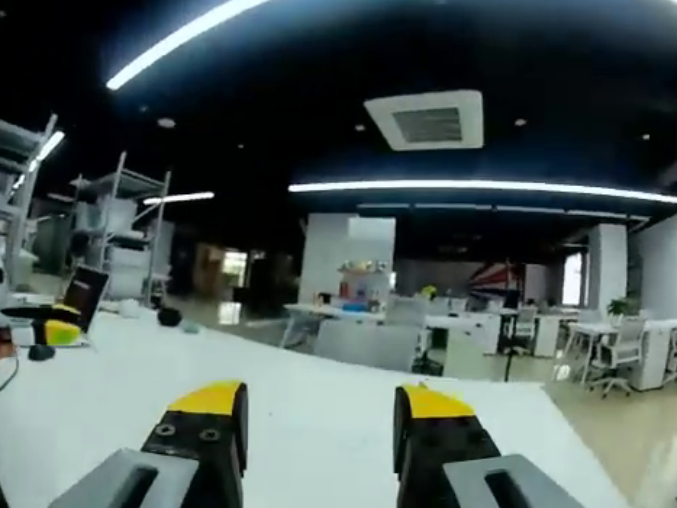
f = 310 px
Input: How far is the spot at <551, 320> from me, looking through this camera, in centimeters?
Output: 432.5
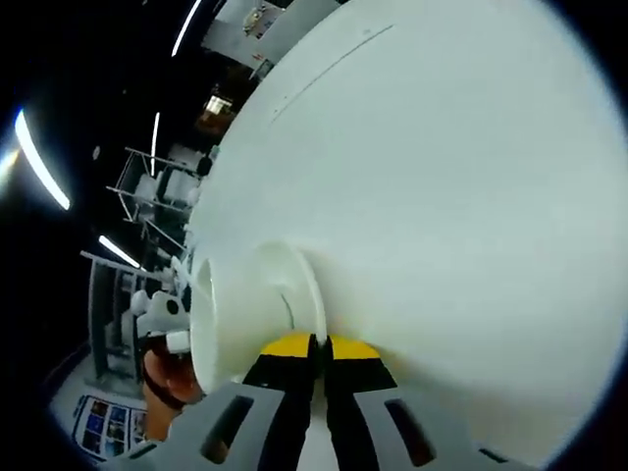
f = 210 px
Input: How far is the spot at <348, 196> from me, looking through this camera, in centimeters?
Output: 15.0
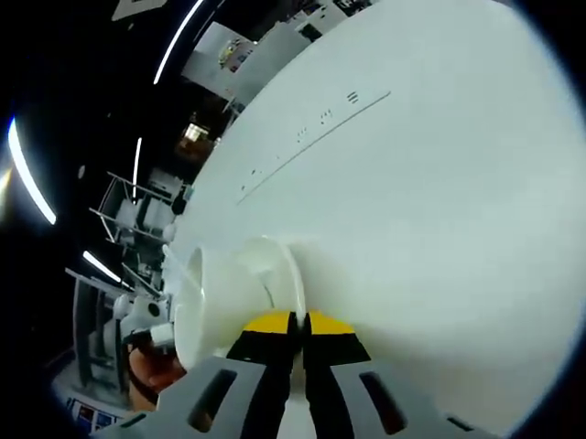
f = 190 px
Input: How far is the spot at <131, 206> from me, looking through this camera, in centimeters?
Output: 201.5
